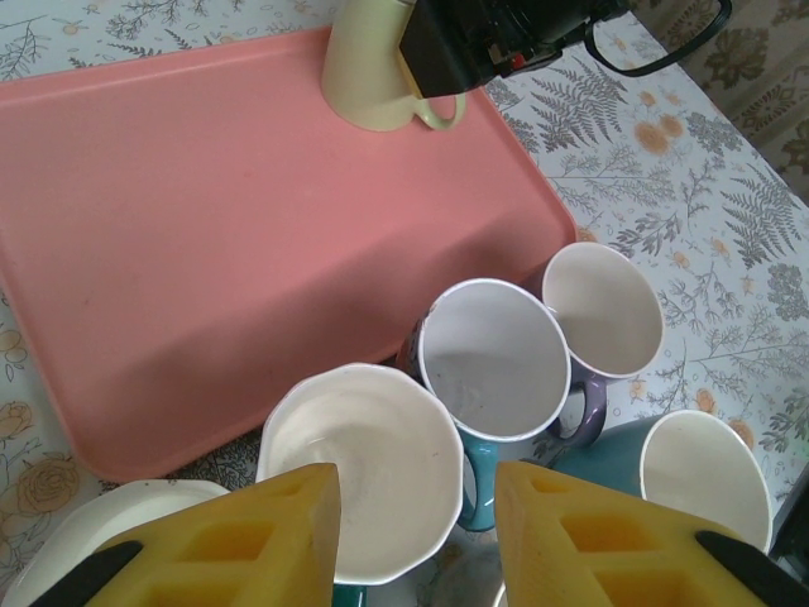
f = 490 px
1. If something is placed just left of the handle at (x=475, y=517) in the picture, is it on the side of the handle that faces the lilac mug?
no
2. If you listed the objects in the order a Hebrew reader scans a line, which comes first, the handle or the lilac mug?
the lilac mug
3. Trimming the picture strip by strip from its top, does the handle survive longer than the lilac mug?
yes
